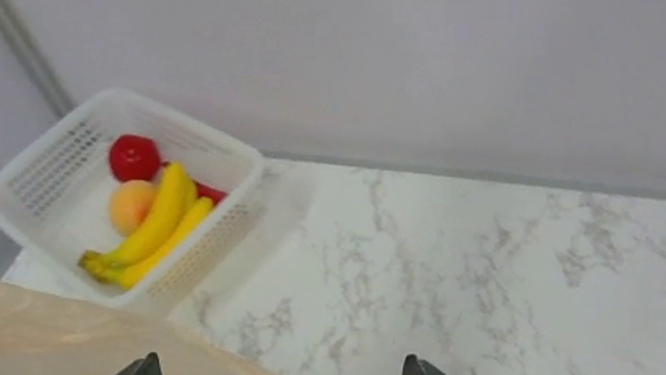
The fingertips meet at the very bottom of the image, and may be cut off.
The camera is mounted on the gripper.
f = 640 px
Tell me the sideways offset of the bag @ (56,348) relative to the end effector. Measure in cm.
12.3 to the left
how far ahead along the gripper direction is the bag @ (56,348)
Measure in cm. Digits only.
11.8
